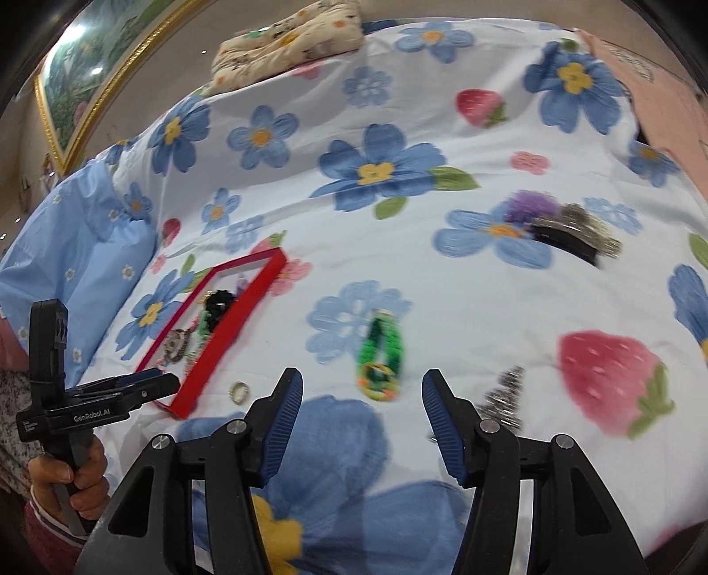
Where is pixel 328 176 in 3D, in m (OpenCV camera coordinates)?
(-0.070, -0.282, 0.557)

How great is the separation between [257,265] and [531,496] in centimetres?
47.5

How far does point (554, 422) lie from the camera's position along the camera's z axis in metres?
0.13

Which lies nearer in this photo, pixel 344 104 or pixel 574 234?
pixel 574 234

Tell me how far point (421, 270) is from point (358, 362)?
123 mm

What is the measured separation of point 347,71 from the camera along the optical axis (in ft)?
1.46

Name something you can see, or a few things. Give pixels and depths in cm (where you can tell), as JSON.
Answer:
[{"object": "floral bed sheet", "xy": [398, 248], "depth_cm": 33.2}, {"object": "green braided bracelet", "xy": [382, 359]}, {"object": "red cardboard tray", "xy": [211, 359], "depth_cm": 28.7}]

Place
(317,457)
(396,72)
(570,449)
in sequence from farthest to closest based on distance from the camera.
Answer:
(396,72) > (317,457) > (570,449)

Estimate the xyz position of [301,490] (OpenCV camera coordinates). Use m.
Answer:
(-0.040, 0.131, 0.154)

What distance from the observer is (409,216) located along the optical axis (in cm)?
38.1

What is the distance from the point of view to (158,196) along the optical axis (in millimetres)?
643

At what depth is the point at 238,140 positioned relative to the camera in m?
0.53

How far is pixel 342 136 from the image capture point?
0.53m

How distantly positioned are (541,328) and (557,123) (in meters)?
0.50

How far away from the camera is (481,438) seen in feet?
0.22

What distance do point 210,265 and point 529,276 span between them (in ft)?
1.97

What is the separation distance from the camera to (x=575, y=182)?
12.80 inches

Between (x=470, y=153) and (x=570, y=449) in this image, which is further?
(x=470, y=153)
